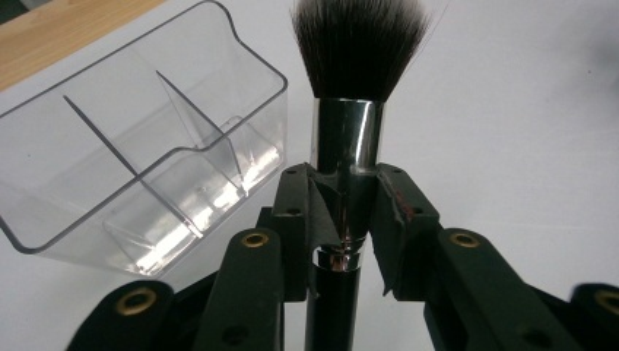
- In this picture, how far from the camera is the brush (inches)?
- 3.6 inches, roughly.
